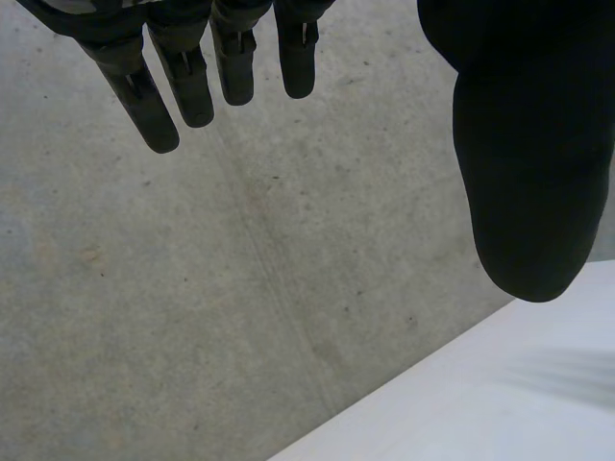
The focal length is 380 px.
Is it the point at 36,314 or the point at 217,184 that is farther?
the point at 217,184

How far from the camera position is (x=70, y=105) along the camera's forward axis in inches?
23.70

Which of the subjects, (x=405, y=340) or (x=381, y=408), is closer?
(x=381, y=408)

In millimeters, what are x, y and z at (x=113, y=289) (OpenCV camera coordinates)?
(-299, 86, 576)

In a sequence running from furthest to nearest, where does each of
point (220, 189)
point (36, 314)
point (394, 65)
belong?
point (394, 65) → point (220, 189) → point (36, 314)

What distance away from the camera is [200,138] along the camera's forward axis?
660 millimetres

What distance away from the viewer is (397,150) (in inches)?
30.96

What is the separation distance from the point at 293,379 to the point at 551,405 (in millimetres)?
372

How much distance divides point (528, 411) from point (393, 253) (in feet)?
1.187

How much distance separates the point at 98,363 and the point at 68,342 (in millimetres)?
52

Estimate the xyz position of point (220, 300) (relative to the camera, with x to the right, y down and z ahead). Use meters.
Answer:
(-0.145, 0.110, 0.623)

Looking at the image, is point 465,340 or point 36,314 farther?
point 465,340

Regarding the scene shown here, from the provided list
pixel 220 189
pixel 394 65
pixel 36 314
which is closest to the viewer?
pixel 36 314

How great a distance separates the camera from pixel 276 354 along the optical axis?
635 millimetres

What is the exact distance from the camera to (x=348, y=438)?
0.555 m

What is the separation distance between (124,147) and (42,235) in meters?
0.183

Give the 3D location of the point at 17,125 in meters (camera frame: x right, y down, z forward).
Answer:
(-0.446, -0.167, 0.573)

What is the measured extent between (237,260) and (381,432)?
0.344m

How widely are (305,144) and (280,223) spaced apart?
164 millimetres

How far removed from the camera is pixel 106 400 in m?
0.547

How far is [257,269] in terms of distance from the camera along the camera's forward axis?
65.1 centimetres

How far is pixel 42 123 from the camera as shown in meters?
0.585

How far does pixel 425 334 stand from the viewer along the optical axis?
2.395ft
